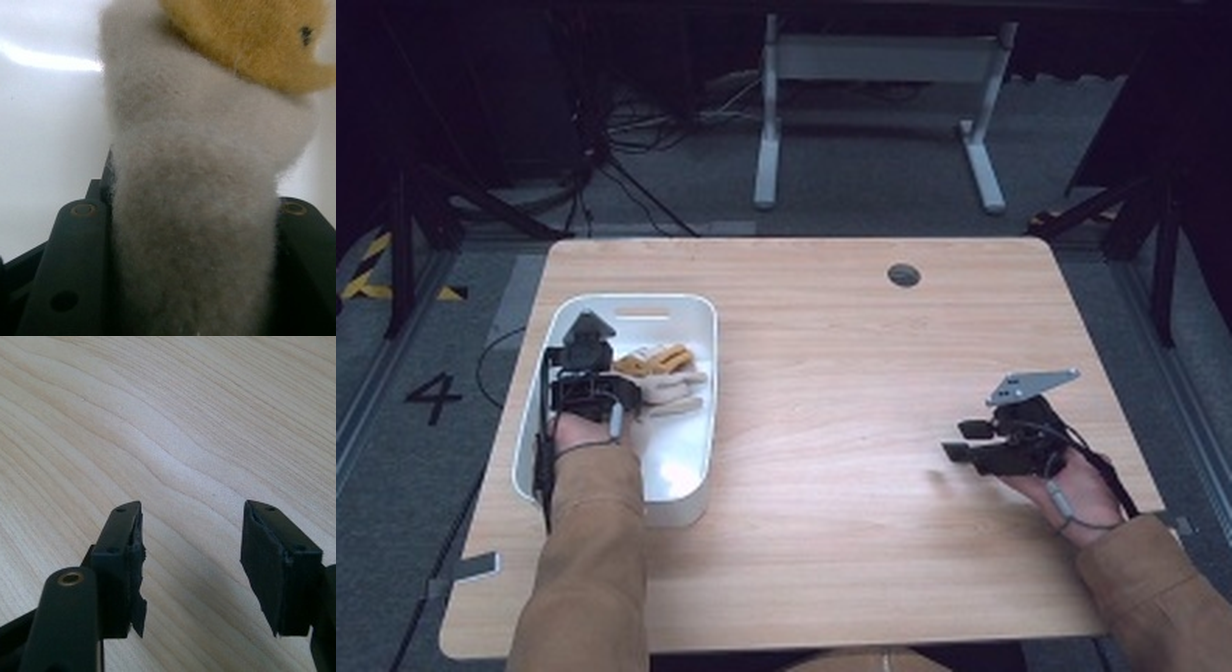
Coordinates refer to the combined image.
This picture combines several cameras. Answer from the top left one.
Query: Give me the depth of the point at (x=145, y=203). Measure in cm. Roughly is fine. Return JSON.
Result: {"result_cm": 7}
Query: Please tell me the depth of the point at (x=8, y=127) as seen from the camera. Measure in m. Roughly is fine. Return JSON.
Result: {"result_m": 0.14}
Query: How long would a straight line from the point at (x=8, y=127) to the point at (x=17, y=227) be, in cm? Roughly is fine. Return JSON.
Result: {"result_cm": 5}
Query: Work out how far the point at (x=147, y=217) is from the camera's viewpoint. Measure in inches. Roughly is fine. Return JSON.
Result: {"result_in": 3}
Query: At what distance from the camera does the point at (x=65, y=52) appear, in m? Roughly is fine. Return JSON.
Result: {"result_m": 0.15}
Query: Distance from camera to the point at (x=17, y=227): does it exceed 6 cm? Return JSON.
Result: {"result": true}
